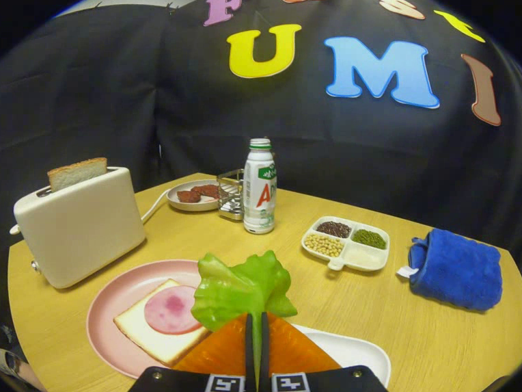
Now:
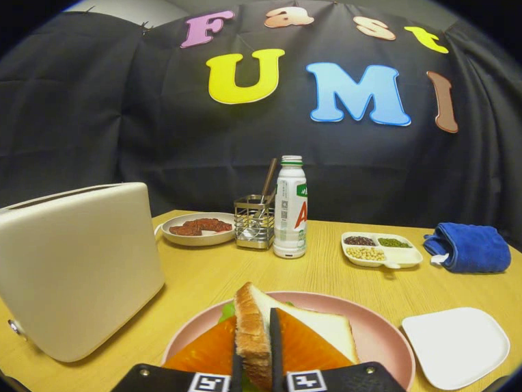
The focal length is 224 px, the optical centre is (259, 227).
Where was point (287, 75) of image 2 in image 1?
[305, 49]
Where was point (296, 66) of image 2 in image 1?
[314, 40]
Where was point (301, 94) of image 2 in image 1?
[318, 69]
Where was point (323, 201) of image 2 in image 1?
[330, 178]
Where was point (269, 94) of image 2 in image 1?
[285, 68]
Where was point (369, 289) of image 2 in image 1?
[296, 281]
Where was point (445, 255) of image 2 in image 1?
[415, 270]
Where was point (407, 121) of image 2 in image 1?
[435, 103]
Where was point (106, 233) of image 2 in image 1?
[91, 209]
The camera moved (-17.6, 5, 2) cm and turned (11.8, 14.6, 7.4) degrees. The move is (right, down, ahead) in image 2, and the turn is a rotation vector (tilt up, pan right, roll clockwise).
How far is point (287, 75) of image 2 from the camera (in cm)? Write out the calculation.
Match in image 1: (305, 49)
Lens distortion: too large to triangulate
Depth ≈ 62.8 cm
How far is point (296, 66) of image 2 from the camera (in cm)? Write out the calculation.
Match in image 1: (314, 40)
Lens distortion: too large to triangulate
Depth ≈ 60.8 cm
